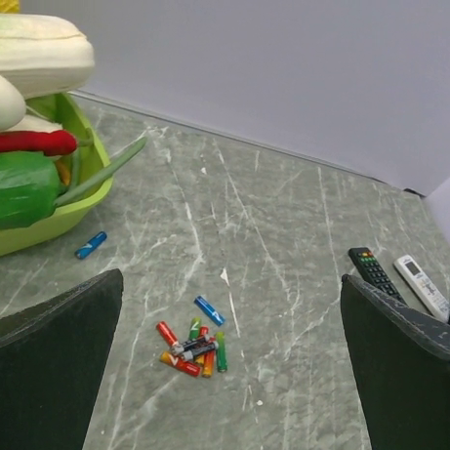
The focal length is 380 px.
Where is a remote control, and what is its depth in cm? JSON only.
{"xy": [413, 273], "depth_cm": 68.4}
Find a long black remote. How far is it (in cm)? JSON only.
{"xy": [367, 265], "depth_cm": 64.1}
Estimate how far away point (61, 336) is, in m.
0.100
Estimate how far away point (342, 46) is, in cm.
62.0
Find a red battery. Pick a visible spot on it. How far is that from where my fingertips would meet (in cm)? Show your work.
Where the fingertips would meet: at (230, 282), depth: about 14.9 cm
Red battery: at (167, 334), depth: about 40.6 cm
Ahead = object depth - fingertip depth = 40.6 - 14.9 = 25.7 cm
Right of the fingertips: about -7.7 cm
Down from the fingertips: about 8.6 cm
Total distance = sqrt(ahead^2 + right^2 + down^2) = sqrt(25.7^2 + (-7.7)^2 + 8.6^2) = 28.2 cm
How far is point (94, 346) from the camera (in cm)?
12.2
